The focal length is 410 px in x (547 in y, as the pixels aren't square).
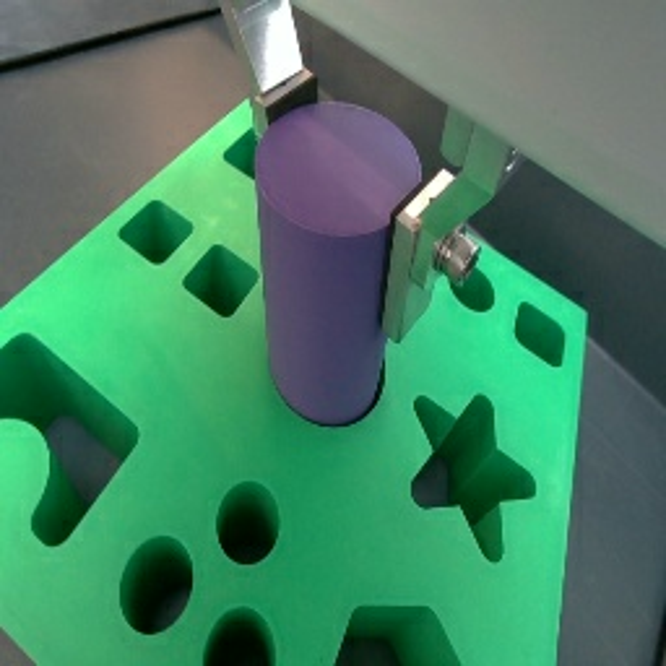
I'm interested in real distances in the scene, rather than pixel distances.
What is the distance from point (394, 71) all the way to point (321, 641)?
316 millimetres

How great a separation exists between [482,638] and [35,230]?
286 millimetres

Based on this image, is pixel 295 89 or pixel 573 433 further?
pixel 573 433

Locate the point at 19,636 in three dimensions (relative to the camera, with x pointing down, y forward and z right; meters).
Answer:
(0.066, 0.117, -0.089)

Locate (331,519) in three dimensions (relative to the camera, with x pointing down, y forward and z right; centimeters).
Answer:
(5.2, 15.0, 0.2)

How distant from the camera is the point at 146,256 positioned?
0.719ft

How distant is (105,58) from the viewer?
1.115ft

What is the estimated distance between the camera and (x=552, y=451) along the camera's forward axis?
182mm

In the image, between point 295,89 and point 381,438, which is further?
point 381,438

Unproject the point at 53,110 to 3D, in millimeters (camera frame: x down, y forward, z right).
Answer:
(-124, 298, -202)

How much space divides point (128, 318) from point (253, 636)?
0.11 meters

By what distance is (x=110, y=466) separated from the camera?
194 mm

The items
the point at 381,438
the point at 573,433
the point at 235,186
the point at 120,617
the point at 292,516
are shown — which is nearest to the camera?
the point at 120,617

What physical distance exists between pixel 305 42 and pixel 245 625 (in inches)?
14.69

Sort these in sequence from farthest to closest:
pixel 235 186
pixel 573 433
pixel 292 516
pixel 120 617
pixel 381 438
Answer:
pixel 235 186
pixel 573 433
pixel 381 438
pixel 292 516
pixel 120 617

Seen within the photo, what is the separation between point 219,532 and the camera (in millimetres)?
154

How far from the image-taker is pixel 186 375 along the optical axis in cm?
16.5

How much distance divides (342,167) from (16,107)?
0.982 ft

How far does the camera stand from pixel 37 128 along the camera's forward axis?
0.939 ft

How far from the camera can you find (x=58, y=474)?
0.477 feet

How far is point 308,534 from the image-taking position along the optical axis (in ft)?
0.48

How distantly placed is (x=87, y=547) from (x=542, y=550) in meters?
0.17
